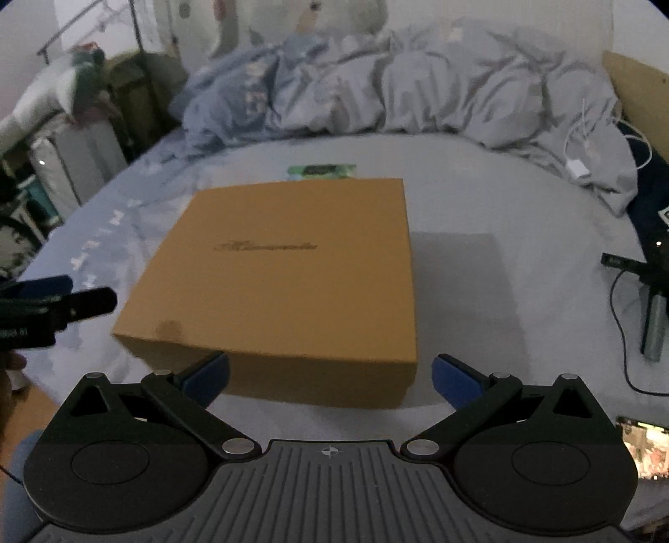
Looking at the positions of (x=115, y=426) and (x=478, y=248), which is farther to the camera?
(x=478, y=248)

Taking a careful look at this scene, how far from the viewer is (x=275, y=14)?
97.5 cm

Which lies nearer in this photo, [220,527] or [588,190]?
[220,527]

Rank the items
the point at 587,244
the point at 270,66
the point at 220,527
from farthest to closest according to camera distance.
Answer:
the point at 270,66, the point at 587,244, the point at 220,527

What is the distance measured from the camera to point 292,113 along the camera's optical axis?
2.559 feet

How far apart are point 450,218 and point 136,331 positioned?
0.494 metres

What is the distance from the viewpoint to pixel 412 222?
1.691 ft

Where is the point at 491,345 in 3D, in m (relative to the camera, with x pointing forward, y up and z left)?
(0.344, -0.076, -0.189)

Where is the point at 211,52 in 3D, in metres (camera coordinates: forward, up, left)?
(1.112, 1.080, 0.576)

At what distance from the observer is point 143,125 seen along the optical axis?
1220 mm

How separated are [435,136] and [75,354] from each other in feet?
3.128

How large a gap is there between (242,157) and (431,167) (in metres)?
0.487

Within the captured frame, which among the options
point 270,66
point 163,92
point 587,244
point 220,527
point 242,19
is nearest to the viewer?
point 220,527

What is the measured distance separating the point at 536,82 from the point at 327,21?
0.844 metres

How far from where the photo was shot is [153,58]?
1134 mm

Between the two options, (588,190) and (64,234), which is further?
(64,234)

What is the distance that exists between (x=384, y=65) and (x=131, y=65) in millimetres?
1262

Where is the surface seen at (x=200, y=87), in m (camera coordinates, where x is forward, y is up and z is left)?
(1.020, 0.787, 0.544)

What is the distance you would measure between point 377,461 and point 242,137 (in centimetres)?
95.0

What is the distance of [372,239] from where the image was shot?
31.3cm

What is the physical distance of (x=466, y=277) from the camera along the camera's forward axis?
1.377 feet

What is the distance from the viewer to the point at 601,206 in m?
0.519

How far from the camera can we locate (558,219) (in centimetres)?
49.7
